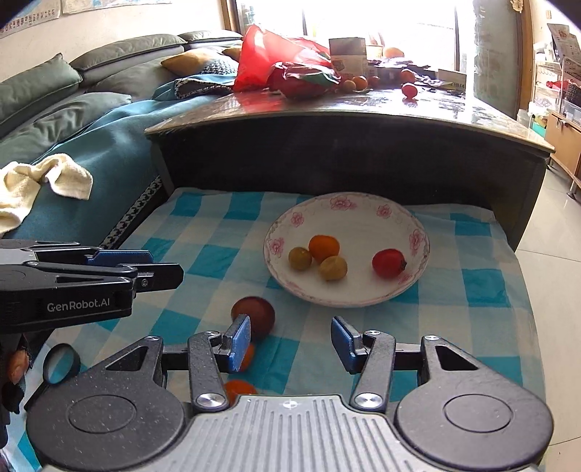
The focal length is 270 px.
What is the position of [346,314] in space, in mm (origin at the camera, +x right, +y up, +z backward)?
(55, -57, -257)

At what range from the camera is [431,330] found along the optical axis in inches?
8.78

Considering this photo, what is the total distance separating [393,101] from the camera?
339 mm

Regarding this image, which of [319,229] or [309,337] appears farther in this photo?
[319,229]

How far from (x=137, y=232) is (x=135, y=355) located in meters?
0.405

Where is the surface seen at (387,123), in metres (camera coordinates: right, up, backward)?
(0.116, 0.160, -0.280)

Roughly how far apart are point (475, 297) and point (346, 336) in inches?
8.57

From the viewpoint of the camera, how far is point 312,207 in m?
0.349

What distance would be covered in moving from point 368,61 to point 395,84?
90 millimetres

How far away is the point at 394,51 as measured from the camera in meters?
1.214

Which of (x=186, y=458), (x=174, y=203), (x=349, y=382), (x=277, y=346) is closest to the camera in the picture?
(x=186, y=458)

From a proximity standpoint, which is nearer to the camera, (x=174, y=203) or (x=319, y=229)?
(x=319, y=229)

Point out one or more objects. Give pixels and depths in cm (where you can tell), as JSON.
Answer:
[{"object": "plate", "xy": [363, 287], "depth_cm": 26.7}, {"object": "red tomato", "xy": [387, 263], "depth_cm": 25.9}, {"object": "whole checked cloth", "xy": [203, 254], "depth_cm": 35.2}, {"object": "dark red fruit", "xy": [253, 314]}]

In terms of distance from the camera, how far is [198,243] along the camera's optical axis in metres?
0.371

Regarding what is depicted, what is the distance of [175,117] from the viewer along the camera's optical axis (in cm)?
43.5

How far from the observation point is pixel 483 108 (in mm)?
349

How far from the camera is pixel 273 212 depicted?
38.9 cm

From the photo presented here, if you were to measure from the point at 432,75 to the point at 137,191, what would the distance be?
0.891 m
